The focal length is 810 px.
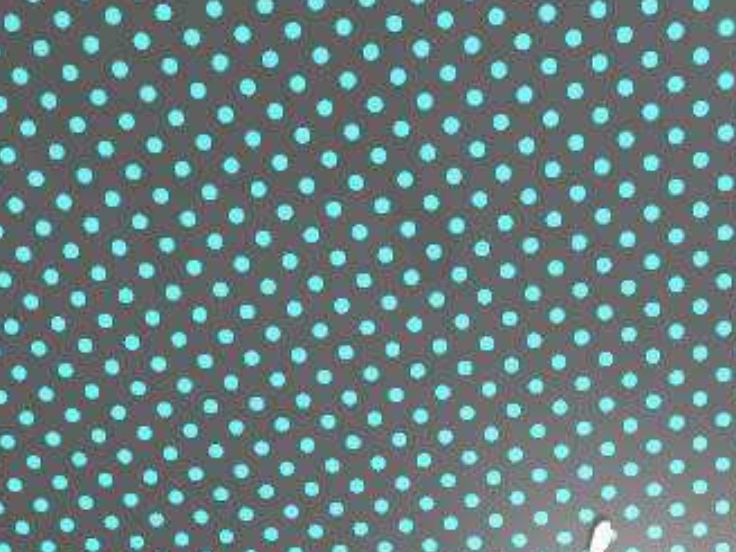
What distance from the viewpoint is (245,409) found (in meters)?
0.286

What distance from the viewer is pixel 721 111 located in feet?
0.868

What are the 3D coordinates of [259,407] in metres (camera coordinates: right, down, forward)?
(-0.038, 0.047, 0.286)

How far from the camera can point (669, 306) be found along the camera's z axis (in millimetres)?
272

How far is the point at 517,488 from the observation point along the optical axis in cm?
28.2

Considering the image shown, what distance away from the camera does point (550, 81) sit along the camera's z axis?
26.8 cm

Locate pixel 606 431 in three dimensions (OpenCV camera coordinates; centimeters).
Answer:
(8.5, 5.6, 27.8)

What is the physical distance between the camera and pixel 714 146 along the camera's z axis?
266 millimetres

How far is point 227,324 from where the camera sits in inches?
11.16

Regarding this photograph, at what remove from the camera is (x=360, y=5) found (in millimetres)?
270

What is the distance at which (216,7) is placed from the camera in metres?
0.273
